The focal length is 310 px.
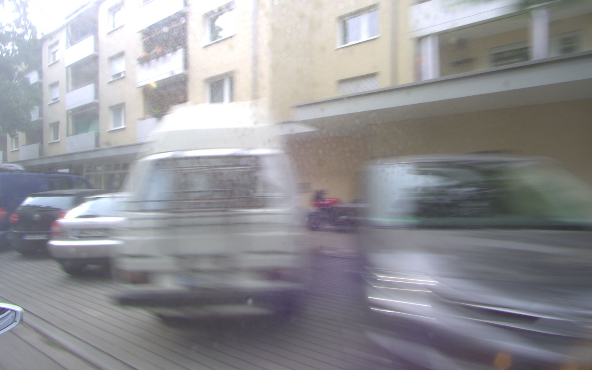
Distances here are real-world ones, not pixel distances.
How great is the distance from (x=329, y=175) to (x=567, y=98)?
6193 mm

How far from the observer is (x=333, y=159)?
33.9ft

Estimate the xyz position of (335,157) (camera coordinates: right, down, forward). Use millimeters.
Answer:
(1329, -872, 10280)

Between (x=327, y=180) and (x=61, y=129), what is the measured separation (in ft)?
70.2

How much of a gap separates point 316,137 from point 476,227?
842cm

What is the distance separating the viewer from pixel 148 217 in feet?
9.45

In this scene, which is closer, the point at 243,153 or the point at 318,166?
the point at 243,153

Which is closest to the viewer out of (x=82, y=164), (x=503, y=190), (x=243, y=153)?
(x=243, y=153)

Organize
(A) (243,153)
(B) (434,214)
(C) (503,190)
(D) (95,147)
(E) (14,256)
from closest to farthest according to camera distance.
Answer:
(A) (243,153)
(C) (503,190)
(B) (434,214)
(E) (14,256)
(D) (95,147)

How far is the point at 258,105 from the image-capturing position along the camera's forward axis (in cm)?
344

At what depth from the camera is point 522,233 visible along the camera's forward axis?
1.95 meters

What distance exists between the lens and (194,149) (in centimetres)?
323

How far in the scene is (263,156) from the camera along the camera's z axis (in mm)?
3072

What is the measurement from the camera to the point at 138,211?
3027mm

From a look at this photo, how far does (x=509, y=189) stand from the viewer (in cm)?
336

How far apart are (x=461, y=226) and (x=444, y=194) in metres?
2.46

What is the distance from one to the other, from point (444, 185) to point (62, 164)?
25681 millimetres

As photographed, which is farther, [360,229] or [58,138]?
[58,138]

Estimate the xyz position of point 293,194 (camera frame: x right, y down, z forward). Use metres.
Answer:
(-0.02, 0.10, 3.70)

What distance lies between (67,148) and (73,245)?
19748 mm

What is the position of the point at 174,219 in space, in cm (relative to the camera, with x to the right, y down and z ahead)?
(-110, 30, 279)

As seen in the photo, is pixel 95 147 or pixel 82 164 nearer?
pixel 95 147

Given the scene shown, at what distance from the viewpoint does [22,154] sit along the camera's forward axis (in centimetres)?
2501
